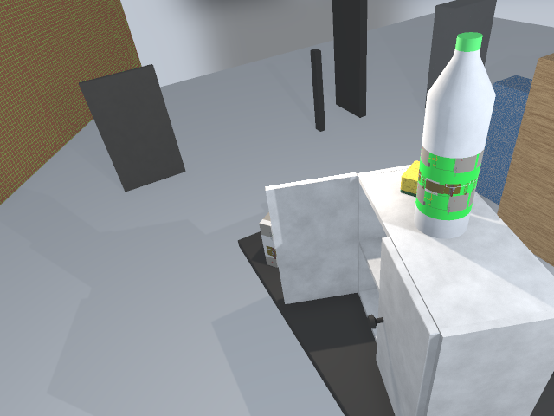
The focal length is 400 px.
### What is the depth value of the bottle at (454, 141)?
A. 0.26 m
B. 0.38 m
C. 0.56 m
C

### camera to point (222, 381) distance pls
A. 1.68 m
B. 0.92 m
A

### From this vantage point, how far off is point (350, 273)?
A. 1.64 m
B. 1.02 m
B

### Which is the more faraway one, point (267, 274) or point (357, 353)?
A. point (267, 274)
B. point (357, 353)
A

